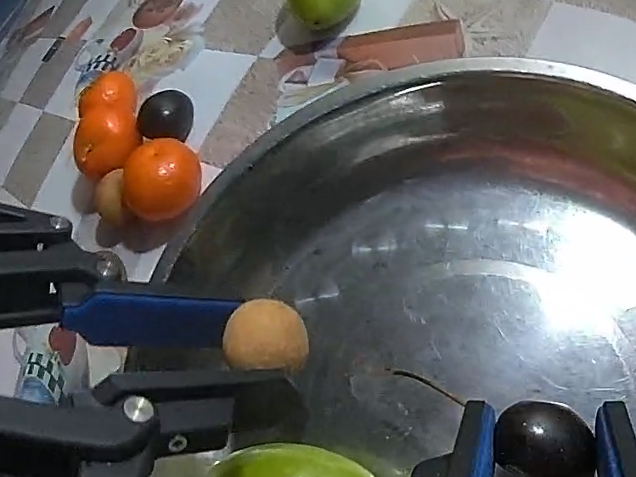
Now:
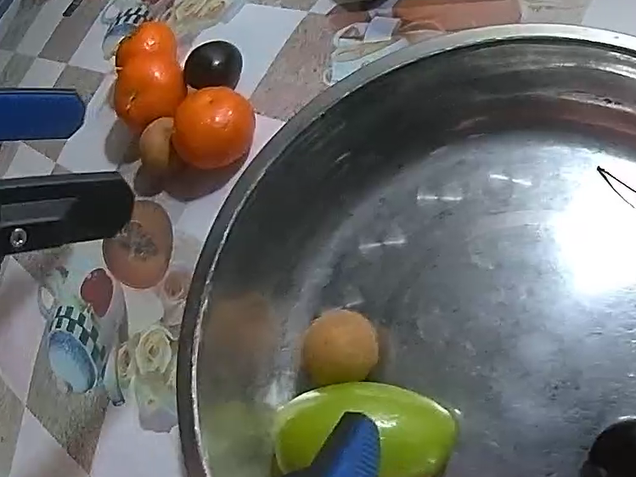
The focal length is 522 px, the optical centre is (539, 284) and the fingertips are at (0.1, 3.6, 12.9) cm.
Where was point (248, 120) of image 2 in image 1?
[193, 172]
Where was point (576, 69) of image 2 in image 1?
[511, 103]
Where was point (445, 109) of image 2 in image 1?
[377, 154]
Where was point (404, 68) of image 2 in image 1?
[331, 115]
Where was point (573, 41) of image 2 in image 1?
[505, 74]
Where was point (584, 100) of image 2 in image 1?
[523, 136]
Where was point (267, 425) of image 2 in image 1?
out of view
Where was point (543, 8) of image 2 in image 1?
[488, 39]
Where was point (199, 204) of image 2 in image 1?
[150, 256]
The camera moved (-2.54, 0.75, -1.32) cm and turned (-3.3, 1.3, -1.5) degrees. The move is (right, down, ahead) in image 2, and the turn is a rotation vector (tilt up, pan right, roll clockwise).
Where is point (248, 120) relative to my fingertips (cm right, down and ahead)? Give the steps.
In image 1: (193, 172)
Lens distortion: too large to triangulate
Depth ≈ 18.5 cm
Right of the camera ≈ -12.1 cm
Down from the camera ≈ -6.8 cm
Offset = (right, down, depth) − fingertips = (-12.1, -6.8, 18.5) − (0.1, 3.6, 12.9) = (-12.2, -10.4, 5.6) cm
Between the fingers? no
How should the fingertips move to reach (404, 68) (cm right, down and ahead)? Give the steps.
In image 1: (331, 115)
Lens distortion: too large to triangulate
Depth ≈ 16.9 cm
Right of the camera ≈ -4.8 cm
Down from the camera ≈ -7.6 cm
Offset = (right, down, depth) − fingertips = (-4.8, -7.6, 16.9) − (0.1, 3.6, 12.9) = (-4.9, -11.2, 4.0) cm
Between the fingers? no
